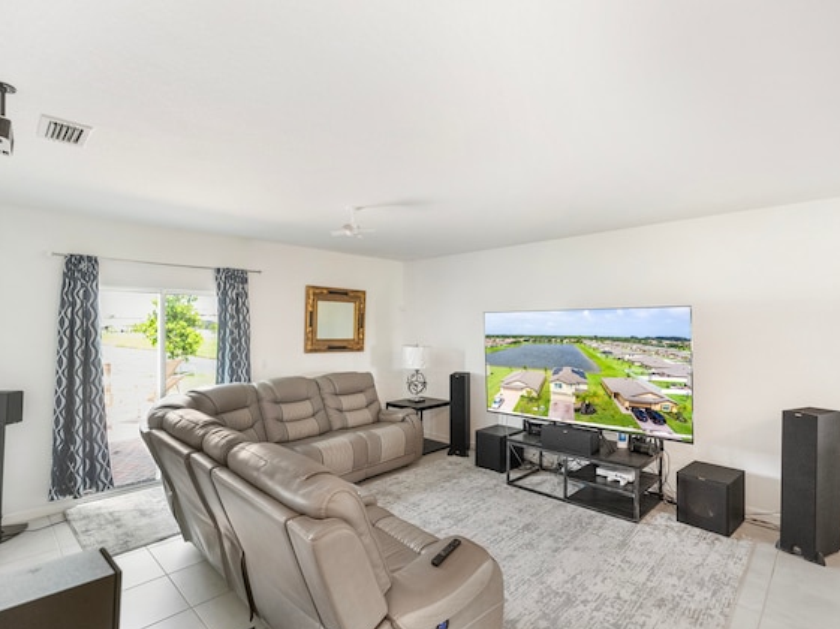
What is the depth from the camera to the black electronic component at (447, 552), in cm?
188.6
